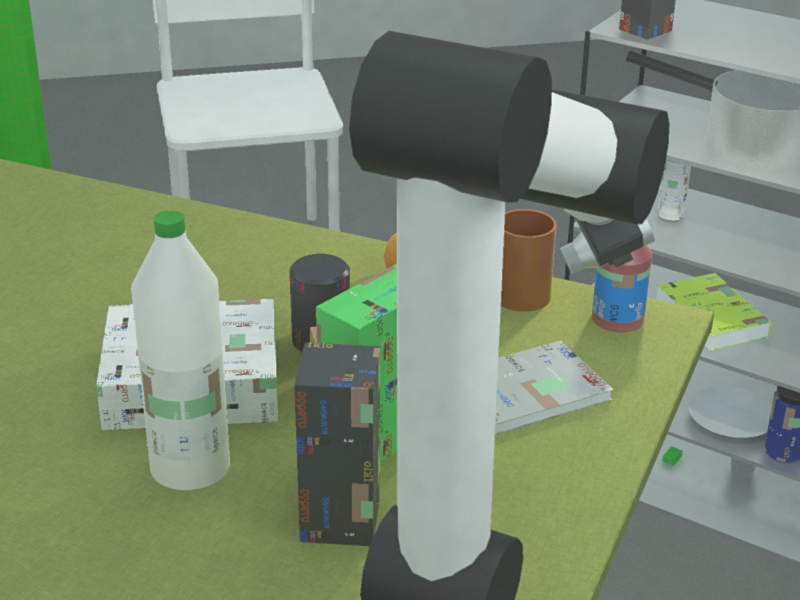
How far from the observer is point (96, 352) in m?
1.734

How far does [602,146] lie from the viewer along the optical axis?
111.8 centimetres

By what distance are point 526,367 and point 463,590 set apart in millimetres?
583

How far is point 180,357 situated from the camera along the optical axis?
1.417m

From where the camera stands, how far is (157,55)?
4.932 m

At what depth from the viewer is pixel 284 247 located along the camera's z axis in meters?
1.967

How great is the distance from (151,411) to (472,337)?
21.90 inches

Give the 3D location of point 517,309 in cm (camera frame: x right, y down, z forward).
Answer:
(15.4, 1.2, 182.6)

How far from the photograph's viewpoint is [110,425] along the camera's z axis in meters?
1.594

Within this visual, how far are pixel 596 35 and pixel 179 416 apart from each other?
4.427ft

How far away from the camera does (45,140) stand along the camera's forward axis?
157.50 inches

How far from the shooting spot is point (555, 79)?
493.5 centimetres

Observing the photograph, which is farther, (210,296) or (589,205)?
(210,296)

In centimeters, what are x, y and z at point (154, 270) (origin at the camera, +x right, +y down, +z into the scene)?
(-24.5, -2.9, 138.7)

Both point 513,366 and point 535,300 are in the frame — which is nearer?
point 513,366

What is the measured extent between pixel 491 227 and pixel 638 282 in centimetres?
81.0

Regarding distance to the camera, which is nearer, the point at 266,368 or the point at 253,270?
the point at 266,368
